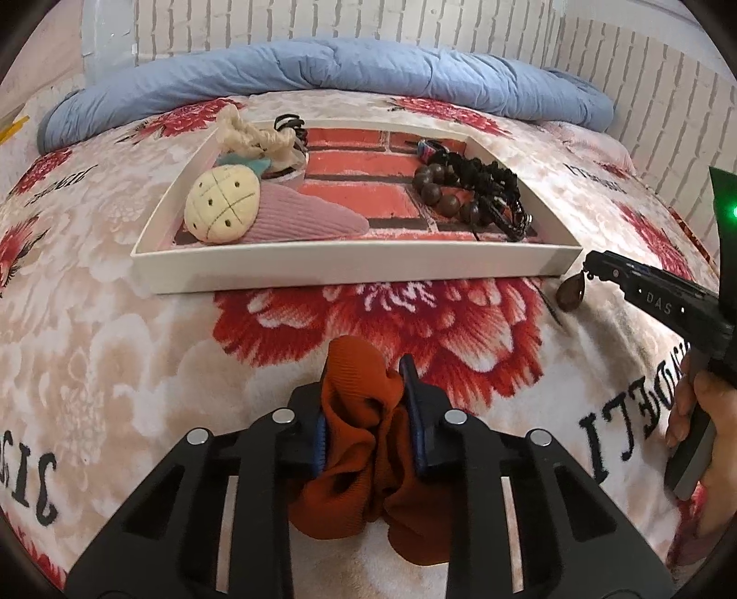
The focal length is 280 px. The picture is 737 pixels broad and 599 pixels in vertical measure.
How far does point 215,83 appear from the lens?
468mm

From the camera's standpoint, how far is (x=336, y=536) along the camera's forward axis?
0.070 meters

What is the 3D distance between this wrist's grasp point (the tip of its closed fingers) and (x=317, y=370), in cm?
2.6

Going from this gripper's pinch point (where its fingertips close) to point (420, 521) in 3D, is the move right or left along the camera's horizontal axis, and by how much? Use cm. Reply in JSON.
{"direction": "right", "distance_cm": 1.7}

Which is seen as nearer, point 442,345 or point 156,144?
point 442,345

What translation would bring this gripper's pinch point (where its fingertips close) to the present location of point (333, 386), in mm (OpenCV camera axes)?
(-11, -3, -39)

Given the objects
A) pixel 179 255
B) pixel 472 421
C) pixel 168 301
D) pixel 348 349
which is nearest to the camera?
pixel 472 421

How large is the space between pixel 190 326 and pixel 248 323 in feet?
0.117

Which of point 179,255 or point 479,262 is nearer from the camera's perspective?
point 179,255

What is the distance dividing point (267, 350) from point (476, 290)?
141 mm

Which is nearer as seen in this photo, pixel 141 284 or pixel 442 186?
pixel 141 284

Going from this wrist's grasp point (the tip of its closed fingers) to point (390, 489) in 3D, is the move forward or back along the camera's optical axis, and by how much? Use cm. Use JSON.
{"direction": "back", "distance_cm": 5.2}

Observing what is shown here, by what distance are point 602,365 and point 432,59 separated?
0.805 m

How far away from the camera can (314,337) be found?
0.148m

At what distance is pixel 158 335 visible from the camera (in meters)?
0.132

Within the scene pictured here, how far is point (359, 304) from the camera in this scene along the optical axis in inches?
6.59

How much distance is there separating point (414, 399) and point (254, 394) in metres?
0.080

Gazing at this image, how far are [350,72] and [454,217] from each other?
0.563m

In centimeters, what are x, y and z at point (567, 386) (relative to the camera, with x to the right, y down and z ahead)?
(12.9, 6.0, 14.4)

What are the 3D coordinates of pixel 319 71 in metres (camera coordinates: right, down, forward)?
(-0.117, -0.528, 0.520)

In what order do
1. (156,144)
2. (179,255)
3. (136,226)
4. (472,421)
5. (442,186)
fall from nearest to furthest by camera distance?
(472,421) < (179,255) < (136,226) < (442,186) < (156,144)

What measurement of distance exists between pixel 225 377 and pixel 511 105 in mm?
901

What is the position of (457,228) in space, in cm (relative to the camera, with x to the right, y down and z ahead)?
(7.4, -5.4, 22.7)

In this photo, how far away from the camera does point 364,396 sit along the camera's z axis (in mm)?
89

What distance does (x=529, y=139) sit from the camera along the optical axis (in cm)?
53.1

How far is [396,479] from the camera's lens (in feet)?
0.255

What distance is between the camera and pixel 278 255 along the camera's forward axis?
14.1 centimetres
